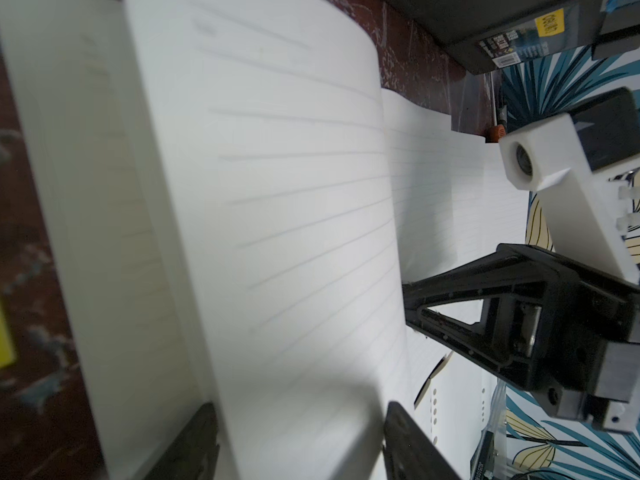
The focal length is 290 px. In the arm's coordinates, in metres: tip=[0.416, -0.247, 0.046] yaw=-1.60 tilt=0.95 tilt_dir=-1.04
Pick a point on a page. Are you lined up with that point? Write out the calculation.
Page: pixel (143, 394)
Going straight down, the gripper lands at: (251, 389)
Gap right in the image ~ -0.038 m
Gap up in the image ~ 0.013 m
Image right, in the arm's axes = (cos(yaw), sin(yaw)) = (cos(-1.60), sin(-1.60)) = (-0.029, -1.000)
Image up, in the arm's axes = (-sin(yaw), cos(yaw)) = (1.000, -0.029)
Move = gap right * image right + gap up * image up = -0.038 * (-0.029, -1.000) + 0.013 * (1.000, -0.029) = (0.014, 0.038) m
New position = tip + move = (0.416, -0.247) + (0.014, 0.038) = (0.430, -0.209) m
Length of the move = sqrt(0.014**2 + 0.038**2) = 0.040 m
Lined up (within 0.02 m)? 0.040 >= 0.02, so no
